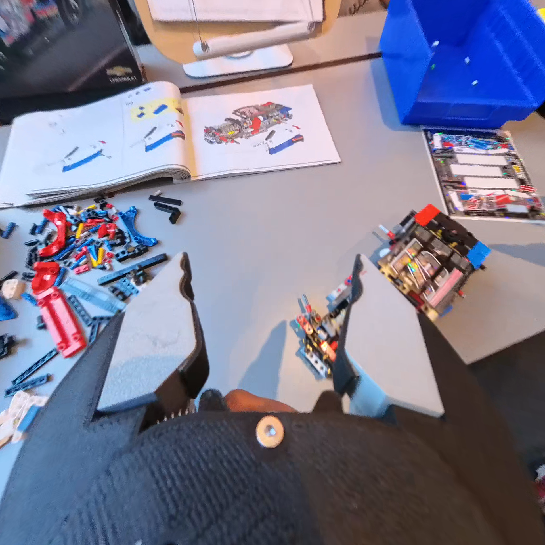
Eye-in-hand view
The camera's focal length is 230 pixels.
- So how far away from us is the surface at (499, 37) in this picture? Report lengths in metres. Reply in plain English.
- About 0.434 metres from the camera.
- What's the distance to the surface at (353, 122) from the camera position? Report lengths in metres. Reply in plain English.
- About 0.419 metres from the camera.
- Estimate the distance that separates the surface at (37, 147) and the surface at (538, 378). Report lengths in metres. Reply in plain English.
- Straight line: 0.857 metres.
- Tell me if the surface at (211, 98) is beyond 0.8 metres from the camera. Return a boolean.
- false
- From where this photo was taken, how far away is the surface at (186, 530)? Report lengths in metres. Reply in plain English.
- Its depth is about 0.038 metres.
- Quick one: the surface at (37, 147) nearer the lens than the surface at (63, 290)? Return a boolean.
- false
